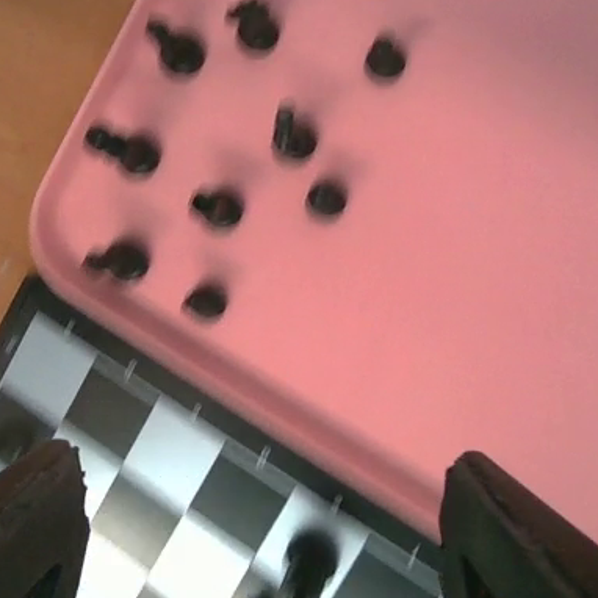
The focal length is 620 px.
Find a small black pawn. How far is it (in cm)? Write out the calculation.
Location: (183, 52)
Edges: (166, 69), (180, 31)
Apparent size = sqrt((180 - 166)^2 + (69 - 31)^2) = 40 px
Physical size ≈ 1.6 cm
Distance = focal length * physical size / apparent size = 620 * 1.6 / 40 = 24.8 cm
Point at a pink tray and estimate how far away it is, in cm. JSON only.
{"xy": [531, 291], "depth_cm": 22.7}
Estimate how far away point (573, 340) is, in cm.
22.3
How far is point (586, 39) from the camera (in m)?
0.225
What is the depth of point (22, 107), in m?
0.280
